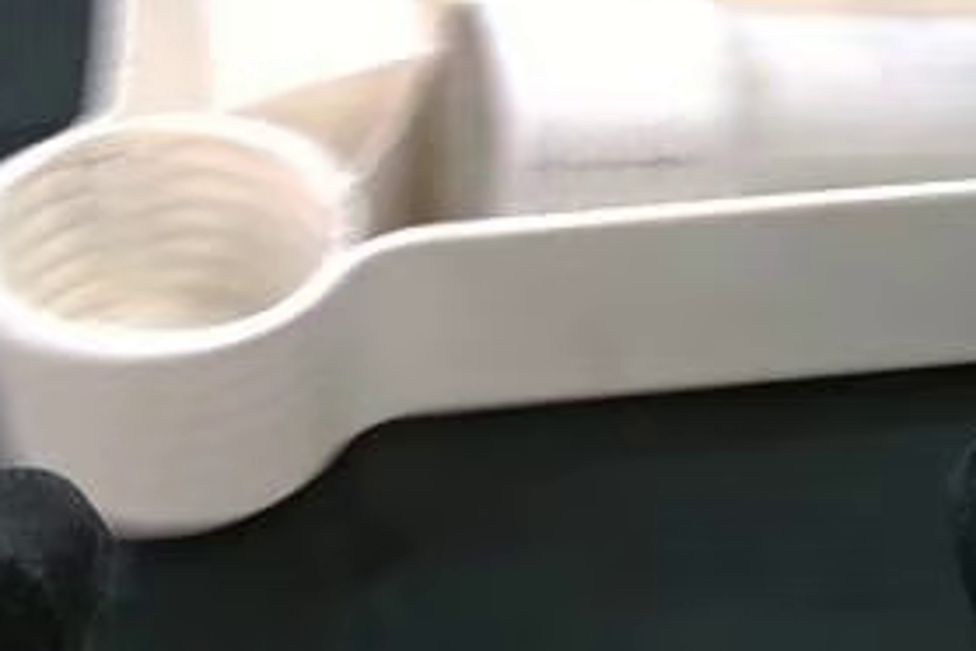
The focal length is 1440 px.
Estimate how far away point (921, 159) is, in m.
0.215
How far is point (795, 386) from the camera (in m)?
0.235
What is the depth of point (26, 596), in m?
0.084
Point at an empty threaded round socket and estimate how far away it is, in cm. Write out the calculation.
Pixel: (155, 239)
Edges: (148, 117), (148, 526)
Span in the image = 526 - 117 = 409 px
Physical span: about 5.8 cm
Distance = focal length * physical span / span in the image = 1440 * 5.8 / 409 = 20.4 cm
